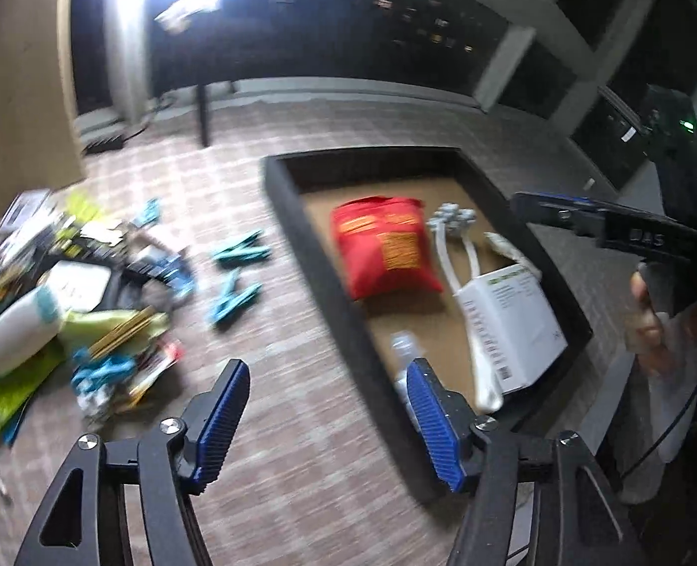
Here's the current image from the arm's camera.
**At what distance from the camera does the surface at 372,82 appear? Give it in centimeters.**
56.5

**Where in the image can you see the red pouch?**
384,249

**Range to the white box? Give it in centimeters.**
27.4

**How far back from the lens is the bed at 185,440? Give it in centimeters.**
not in this picture

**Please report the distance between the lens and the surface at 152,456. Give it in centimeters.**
5.4

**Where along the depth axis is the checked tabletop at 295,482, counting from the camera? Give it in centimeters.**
19.5

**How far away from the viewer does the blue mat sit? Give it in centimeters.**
no blue mat in this image

